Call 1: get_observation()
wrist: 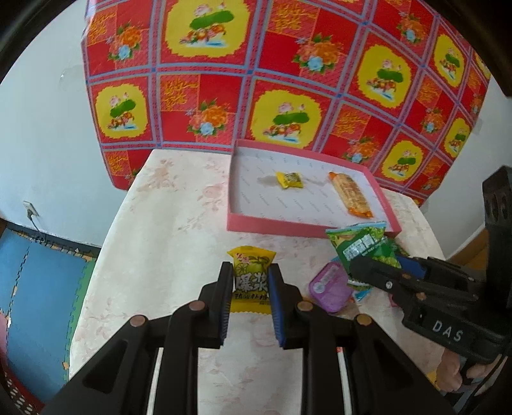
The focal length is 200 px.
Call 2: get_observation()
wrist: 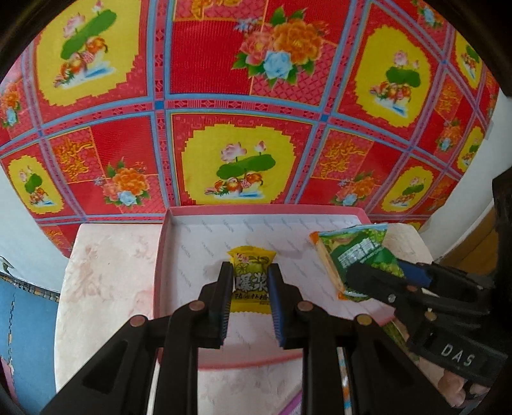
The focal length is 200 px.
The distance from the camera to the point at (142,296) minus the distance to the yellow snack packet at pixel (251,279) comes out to 59 mm.
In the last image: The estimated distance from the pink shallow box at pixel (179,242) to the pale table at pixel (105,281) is 105 mm.
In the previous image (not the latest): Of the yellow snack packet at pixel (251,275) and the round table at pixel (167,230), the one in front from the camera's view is the yellow snack packet.
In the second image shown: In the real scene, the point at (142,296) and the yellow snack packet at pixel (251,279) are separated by 137 mm, point to point.
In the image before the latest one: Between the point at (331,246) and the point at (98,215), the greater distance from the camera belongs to the point at (98,215).
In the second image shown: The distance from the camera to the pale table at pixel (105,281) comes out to 173 mm.
